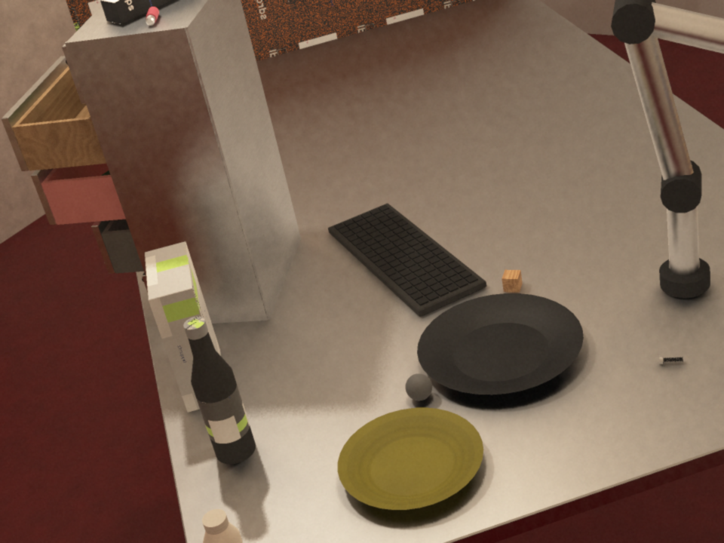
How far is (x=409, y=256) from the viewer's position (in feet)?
6.44

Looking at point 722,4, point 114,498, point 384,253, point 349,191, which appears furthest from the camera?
point 722,4

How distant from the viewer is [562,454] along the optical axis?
1.50 metres

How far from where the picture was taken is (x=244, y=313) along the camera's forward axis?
75.05 inches

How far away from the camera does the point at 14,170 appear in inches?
153.70

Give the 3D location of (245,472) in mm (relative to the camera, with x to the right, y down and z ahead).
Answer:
(-166, 286, 1590)

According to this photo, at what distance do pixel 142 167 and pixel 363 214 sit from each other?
0.49m

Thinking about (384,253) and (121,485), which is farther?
(121,485)

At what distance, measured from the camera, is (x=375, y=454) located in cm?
156.4

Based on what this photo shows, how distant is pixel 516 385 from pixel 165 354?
2.003ft

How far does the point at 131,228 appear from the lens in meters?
1.84

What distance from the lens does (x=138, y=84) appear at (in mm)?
1692

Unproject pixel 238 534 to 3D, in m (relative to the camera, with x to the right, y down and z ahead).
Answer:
(-0.151, 0.323, 1.373)

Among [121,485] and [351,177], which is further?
[121,485]

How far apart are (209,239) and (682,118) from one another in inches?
39.91

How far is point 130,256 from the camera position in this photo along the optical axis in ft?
6.20

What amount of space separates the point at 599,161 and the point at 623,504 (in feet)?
2.42
